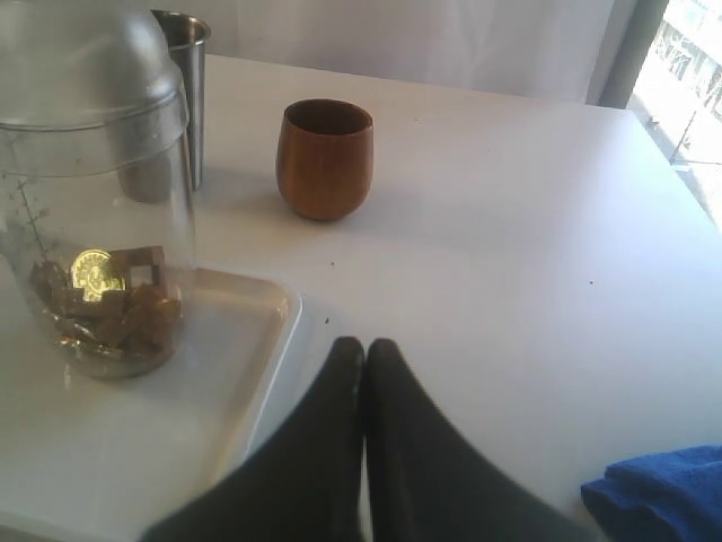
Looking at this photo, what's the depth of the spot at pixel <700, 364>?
approximately 34.8cm
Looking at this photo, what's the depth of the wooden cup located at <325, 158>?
approximately 39.6cm
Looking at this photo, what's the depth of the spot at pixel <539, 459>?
approximately 28.3cm
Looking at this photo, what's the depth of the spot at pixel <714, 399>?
approximately 32.5cm
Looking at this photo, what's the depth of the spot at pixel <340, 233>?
approximately 43.2cm
